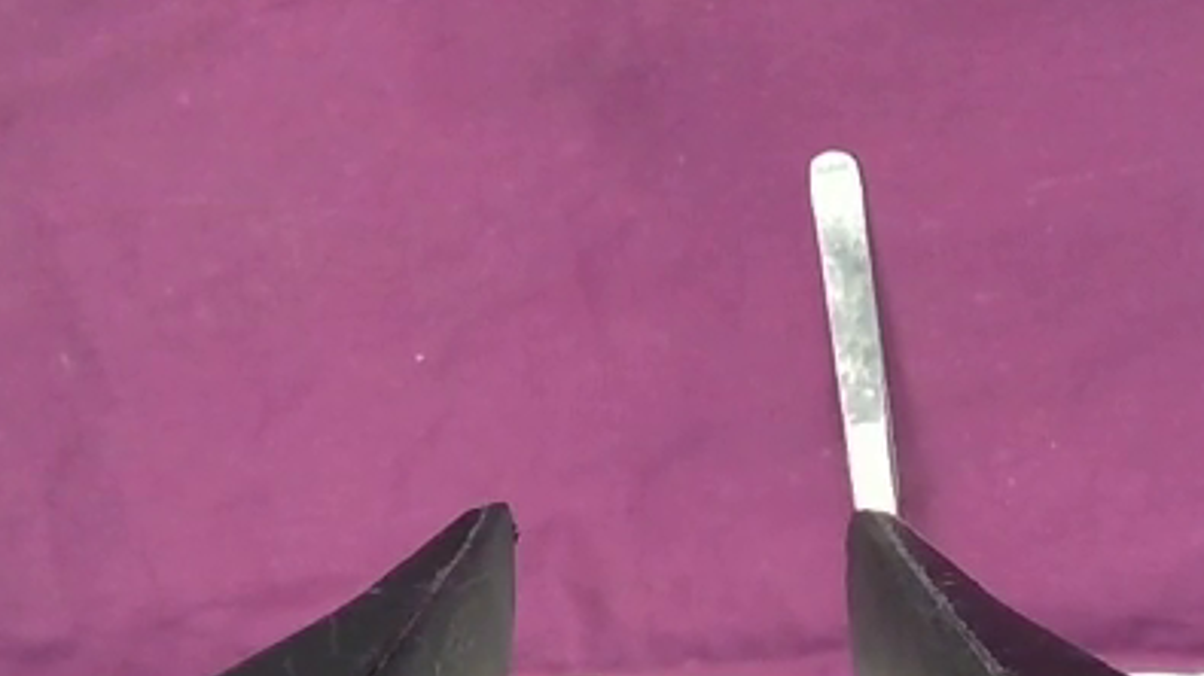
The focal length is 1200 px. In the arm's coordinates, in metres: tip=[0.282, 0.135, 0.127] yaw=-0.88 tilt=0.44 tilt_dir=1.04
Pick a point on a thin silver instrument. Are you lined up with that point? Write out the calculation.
Thin silver instrument: at (836, 175)
Spot straight below the gripper: (772, 234)
Gap right in the image ≈ 0.013 m
Gap up in the image ≈ 0.014 m
Image right, in the arm's axes = (cos(yaw), sin(yaw)) = (cos(-0.88), sin(-0.88)) = (0.637, -0.771)
Image up, in the arm's axes = (-sin(yaw), cos(yaw)) = (0.771, 0.637)
Move = gap right * image right + gap up * image up = 0.013 * (0.637, -0.771) + 0.014 * (0.771, 0.637) = (0.019, -0.001) m
Goal = tip + move = (0.282, 0.135) + (0.019, -0.001) = (0.301, 0.134) m
Distance to move = sqrt(0.019^2 + (-0.001)^2) = 0.019 m
Lined up (within 0.02 m)? 0.019 < 0.02, so yes
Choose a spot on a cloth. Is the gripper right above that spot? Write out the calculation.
Cloth: at (269, 86)
Spot straight below the gripper: (772, 234)
Gap right in the image ≈ -0.106 m
Gap up in the image ≈ 0.028 m
Image right, in the arm's axes = (cos(yaw), sin(yaw)) = (cos(-0.88), sin(-0.88)) = (0.637, -0.771)
Image up, in the arm's axes = (-sin(yaw), cos(yaw)) = (0.771, 0.637)
Move = gap right * image right + gap up * image up = -0.106 * (0.637, -0.771) + 0.028 * (0.771, 0.637) = (-0.046, 0.100) m
Goal = tip + move = (0.282, 0.135) + (-0.046, 0.100) = (0.236, 0.235) m
Distance to move = sqrt((-0.046)^2 + 0.100^2) = 0.110 m
Lined up (within 0.02 m)? 0.110 >= 0.02, so no
